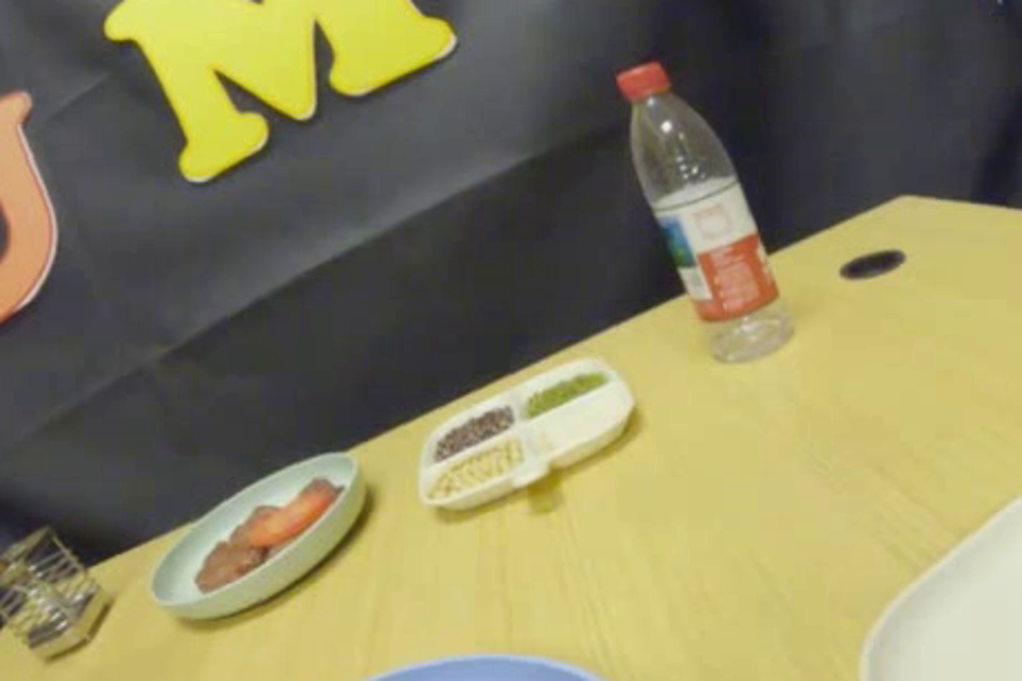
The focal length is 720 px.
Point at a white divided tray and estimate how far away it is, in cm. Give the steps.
Position in the image: (573, 429)
Edge pixels: (420, 483), (626, 385)
Span in the image = sqrt((626 - 420)**2 + (483 - 385)**2) = 228 px
Actual span ~ 17.6 cm
Depth = focal length * actual span / span in the image = 720 * 17.6 / 228 = 55.6 cm
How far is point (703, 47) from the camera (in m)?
0.76
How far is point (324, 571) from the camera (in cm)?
47.5
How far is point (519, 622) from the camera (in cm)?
32.6
